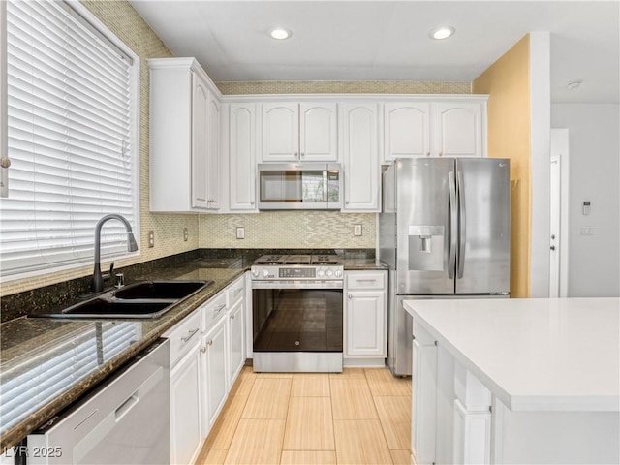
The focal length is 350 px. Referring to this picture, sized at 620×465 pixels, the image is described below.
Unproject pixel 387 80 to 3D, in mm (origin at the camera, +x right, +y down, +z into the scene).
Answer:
(775, -1506, 3512)

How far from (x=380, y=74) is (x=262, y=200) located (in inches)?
64.4

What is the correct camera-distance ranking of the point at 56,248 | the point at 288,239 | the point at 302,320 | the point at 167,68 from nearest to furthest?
the point at 56,248
the point at 167,68
the point at 302,320
the point at 288,239

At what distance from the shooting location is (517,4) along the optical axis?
226 cm

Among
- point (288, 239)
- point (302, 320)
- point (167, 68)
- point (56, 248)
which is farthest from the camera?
point (288, 239)

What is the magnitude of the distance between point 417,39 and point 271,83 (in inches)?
57.6

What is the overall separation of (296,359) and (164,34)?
2.73m

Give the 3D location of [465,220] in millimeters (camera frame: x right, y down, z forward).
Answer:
(1185, -92, 2695)

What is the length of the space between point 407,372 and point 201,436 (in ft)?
5.45

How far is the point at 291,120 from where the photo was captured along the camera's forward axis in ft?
10.7

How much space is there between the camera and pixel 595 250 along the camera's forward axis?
4250 millimetres

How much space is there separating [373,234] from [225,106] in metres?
1.88

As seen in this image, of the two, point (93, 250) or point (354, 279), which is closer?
point (93, 250)

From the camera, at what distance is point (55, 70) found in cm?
160

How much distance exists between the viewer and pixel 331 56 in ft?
9.77

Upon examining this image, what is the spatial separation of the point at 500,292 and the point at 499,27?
76.8 inches

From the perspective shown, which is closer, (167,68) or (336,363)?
(167,68)

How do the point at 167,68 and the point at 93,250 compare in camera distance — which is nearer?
the point at 93,250

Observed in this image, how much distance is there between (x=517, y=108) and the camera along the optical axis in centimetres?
274

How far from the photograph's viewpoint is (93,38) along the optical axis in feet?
6.23

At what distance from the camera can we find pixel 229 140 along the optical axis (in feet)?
10.7

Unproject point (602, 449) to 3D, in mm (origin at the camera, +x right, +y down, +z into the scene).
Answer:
(890, 663, 1077)

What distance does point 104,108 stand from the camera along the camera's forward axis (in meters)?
2.01
